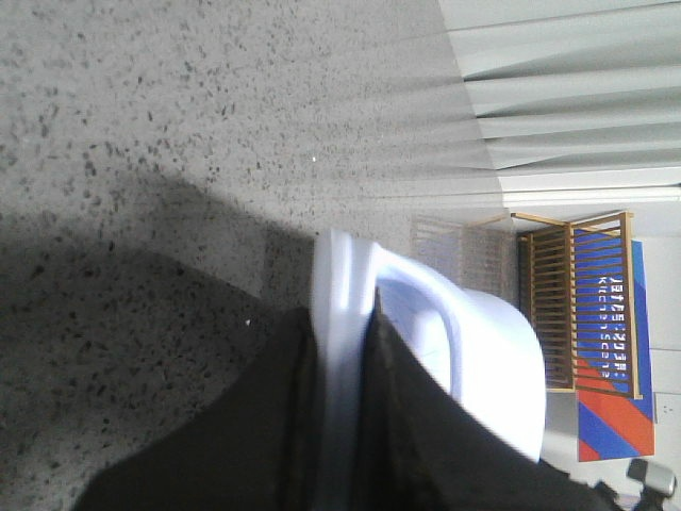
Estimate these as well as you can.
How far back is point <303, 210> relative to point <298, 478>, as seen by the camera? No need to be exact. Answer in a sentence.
Compared with point <298, 478>, point <303, 210> is farther from the lens by 17 centimetres.
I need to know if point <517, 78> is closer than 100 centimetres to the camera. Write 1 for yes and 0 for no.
1
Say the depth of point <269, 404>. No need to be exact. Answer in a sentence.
Point <269, 404> has a depth from the camera of 8 centimetres.
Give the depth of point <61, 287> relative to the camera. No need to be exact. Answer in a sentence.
The camera is separated from point <61, 287> by 12 centimetres.
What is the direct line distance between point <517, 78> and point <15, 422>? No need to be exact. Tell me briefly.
Straight-line distance, point <517, 78> to point <15, 422>: 68 centimetres.
